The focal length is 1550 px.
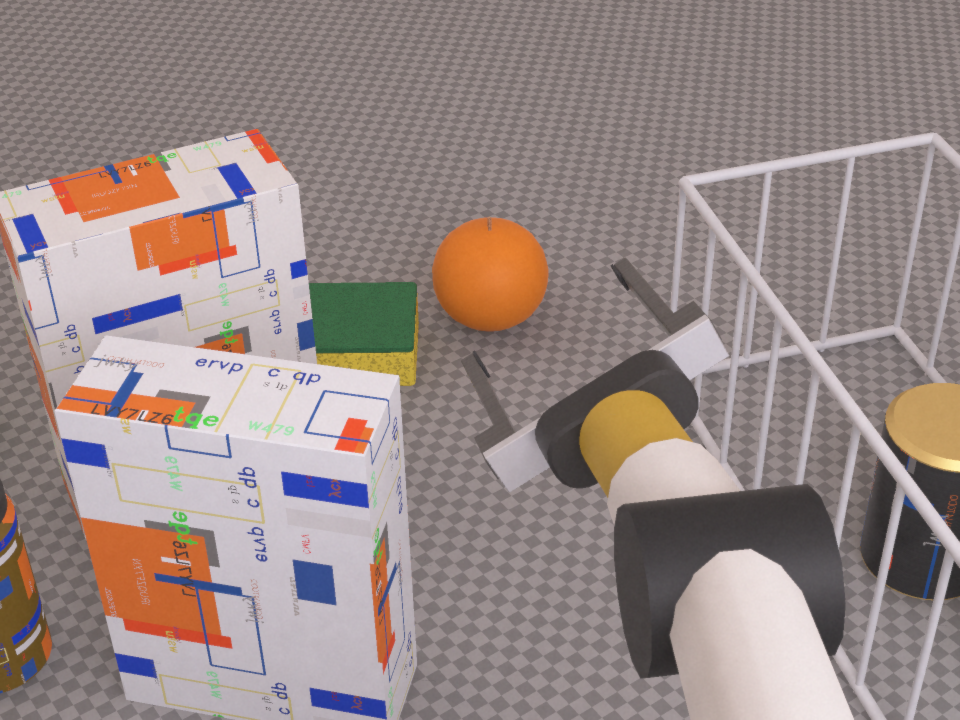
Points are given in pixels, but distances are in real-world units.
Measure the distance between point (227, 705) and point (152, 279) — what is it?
235 millimetres

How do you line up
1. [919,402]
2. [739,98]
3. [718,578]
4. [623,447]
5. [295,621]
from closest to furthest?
[718,578], [623,447], [295,621], [919,402], [739,98]

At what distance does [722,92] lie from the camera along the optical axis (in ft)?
4.491

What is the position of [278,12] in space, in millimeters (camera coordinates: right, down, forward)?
(-196, -337, 1503)

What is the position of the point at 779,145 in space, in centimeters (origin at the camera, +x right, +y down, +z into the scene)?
(25.1, -18.0, 129.8)

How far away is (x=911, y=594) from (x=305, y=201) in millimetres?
583

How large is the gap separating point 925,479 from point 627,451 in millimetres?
262

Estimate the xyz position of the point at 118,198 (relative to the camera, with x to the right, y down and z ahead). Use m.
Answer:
(-0.198, -0.088, 0.847)

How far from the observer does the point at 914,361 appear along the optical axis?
107.4 centimetres

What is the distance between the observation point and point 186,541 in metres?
0.758

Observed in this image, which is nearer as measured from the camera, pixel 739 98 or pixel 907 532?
pixel 907 532

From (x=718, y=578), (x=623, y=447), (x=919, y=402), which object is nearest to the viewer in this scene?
(x=718, y=578)

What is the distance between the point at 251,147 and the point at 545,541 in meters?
0.294

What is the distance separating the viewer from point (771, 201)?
4.043 ft

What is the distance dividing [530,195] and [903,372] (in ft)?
1.112

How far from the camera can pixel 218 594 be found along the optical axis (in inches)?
30.65

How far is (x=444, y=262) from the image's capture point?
1.072 meters

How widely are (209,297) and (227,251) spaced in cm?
3.1

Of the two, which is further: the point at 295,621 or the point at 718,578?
the point at 295,621

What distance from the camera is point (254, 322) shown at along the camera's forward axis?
2.945ft

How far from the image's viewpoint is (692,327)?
2.383ft

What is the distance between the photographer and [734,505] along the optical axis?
58.1cm
